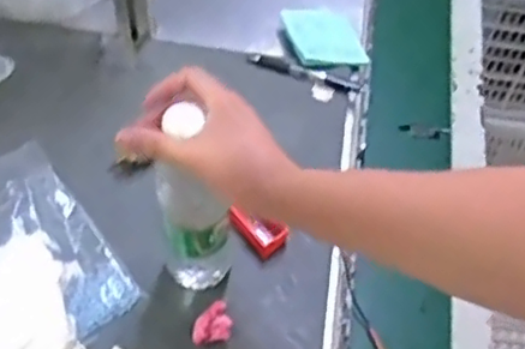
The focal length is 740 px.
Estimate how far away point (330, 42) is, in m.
0.878
